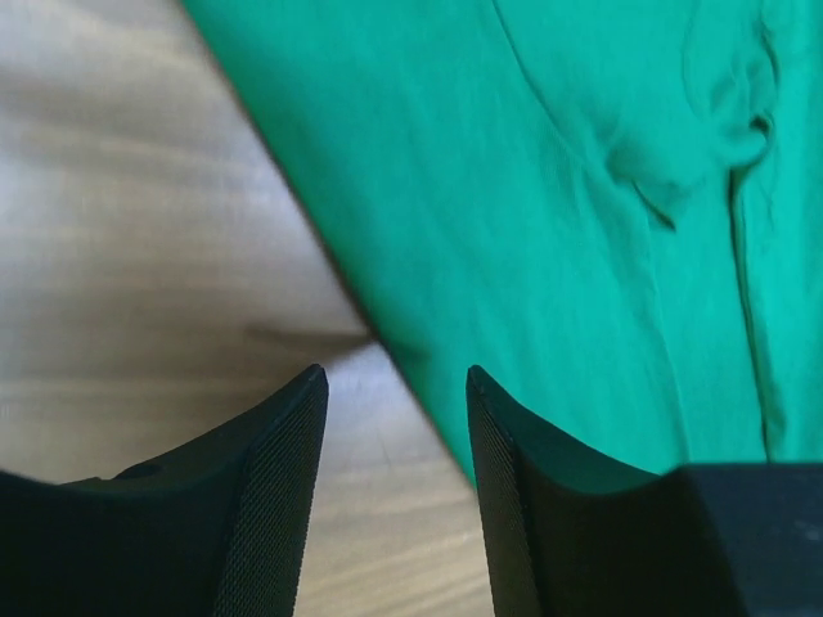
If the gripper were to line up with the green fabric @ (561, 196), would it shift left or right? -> right
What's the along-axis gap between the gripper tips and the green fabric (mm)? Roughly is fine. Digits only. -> 61
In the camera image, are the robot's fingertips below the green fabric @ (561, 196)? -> yes
